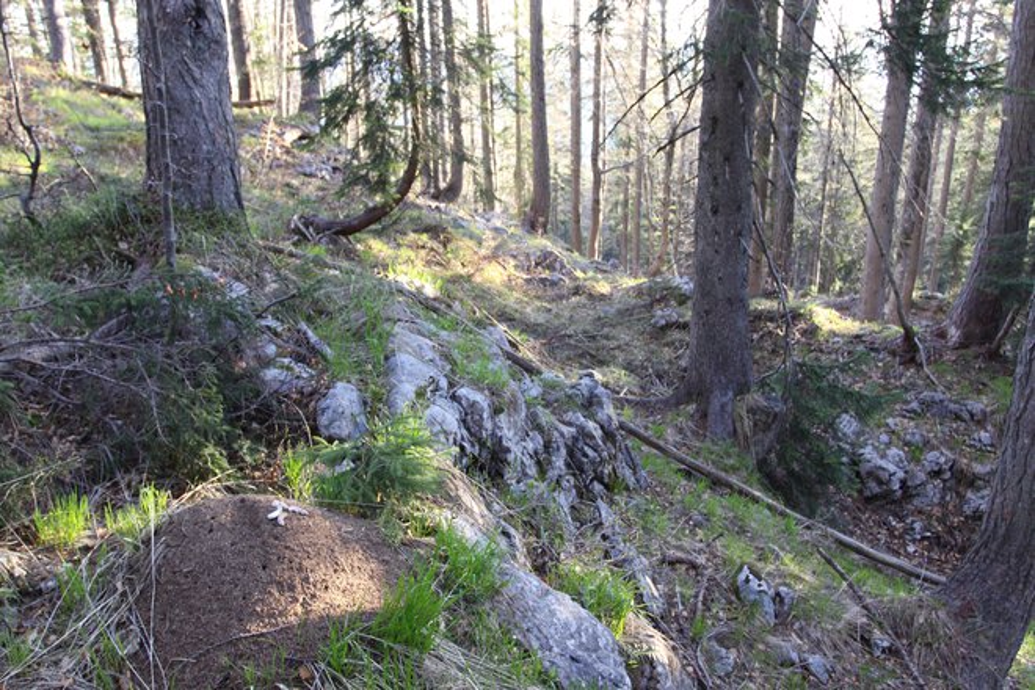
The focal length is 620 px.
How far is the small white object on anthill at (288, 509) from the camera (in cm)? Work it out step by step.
Edge pixels: (271, 503), (309, 514)
Physical size ≈ 15.1 cm
Apparent size = √((309 - 271)² + (514 - 503)²) = 40 px
Depth = focal length · physical size / apparent size = 620 · 15.1 / 40 = 234.1 cm
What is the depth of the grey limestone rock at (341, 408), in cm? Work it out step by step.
Edge pixels: (341, 381), (341, 441)
Physical size ≈ 31.9 cm
Apparent size = 441 - 381 = 60 px
Depth = focal length · physical size / apparent size = 620 · 31.9 / 60 = 329.6 cm
